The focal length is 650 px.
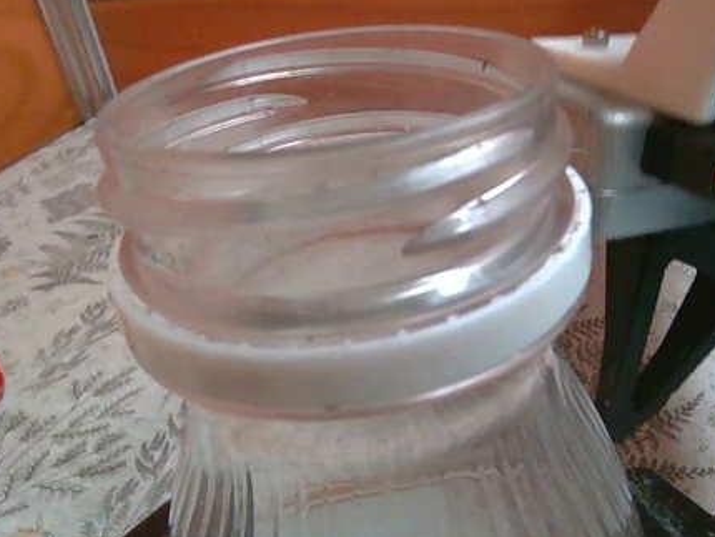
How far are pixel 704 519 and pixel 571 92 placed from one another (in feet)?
0.237

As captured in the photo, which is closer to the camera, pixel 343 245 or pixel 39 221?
pixel 343 245

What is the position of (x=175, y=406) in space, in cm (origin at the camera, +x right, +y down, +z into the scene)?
(-8.8, 6.7, 32.3)

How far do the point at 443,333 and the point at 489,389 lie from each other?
0.011 m

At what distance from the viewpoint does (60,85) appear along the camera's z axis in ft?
2.583

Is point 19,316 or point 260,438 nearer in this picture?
point 260,438

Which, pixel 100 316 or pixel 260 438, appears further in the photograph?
pixel 100 316

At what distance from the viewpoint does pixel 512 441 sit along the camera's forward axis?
0.075 meters

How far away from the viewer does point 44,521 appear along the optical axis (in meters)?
0.275

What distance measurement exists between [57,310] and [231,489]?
38.1 cm

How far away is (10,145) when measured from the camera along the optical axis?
28.49 inches

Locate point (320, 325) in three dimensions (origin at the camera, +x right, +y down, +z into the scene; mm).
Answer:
(-4, 6, 66)

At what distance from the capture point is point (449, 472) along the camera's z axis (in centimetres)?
7.2

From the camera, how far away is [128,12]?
75.2 cm

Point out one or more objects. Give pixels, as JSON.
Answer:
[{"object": "clear bottle", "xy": [368, 379]}]

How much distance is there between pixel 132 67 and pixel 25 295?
432 mm

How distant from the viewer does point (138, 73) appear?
2.593 feet

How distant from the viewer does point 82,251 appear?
0.481 meters
